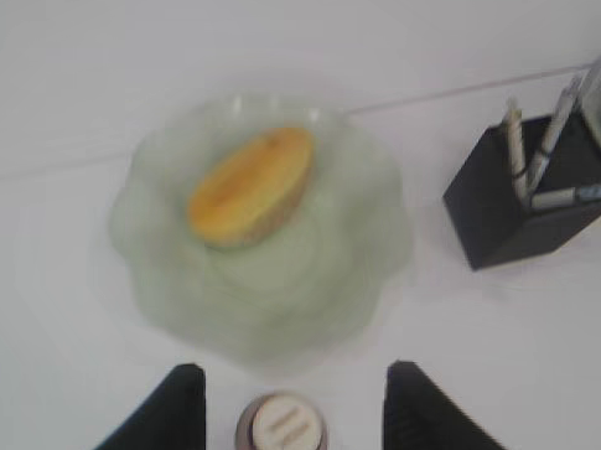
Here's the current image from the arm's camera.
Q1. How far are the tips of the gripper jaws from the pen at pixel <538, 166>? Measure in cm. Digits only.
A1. 33.5

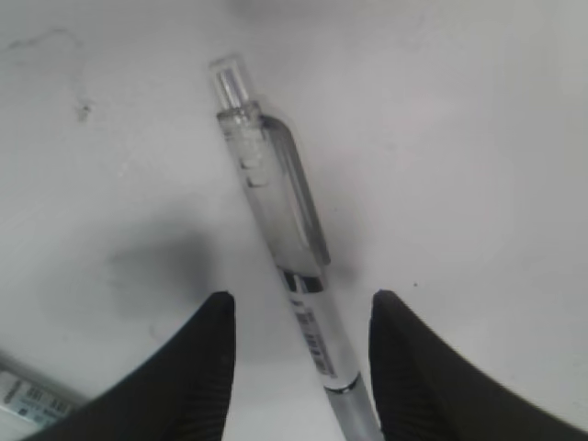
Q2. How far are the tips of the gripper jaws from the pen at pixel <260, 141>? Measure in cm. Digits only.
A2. 4.9

